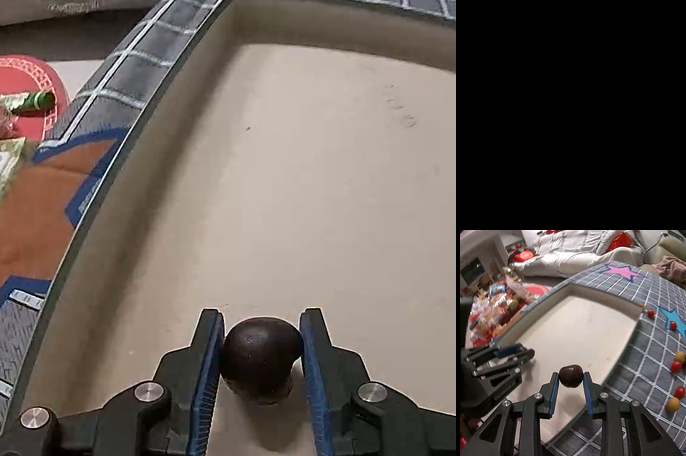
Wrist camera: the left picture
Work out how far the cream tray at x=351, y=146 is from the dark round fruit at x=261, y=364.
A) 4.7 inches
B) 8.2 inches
A
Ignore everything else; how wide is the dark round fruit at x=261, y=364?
0.8 inches
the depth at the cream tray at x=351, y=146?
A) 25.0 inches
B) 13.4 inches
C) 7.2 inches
C
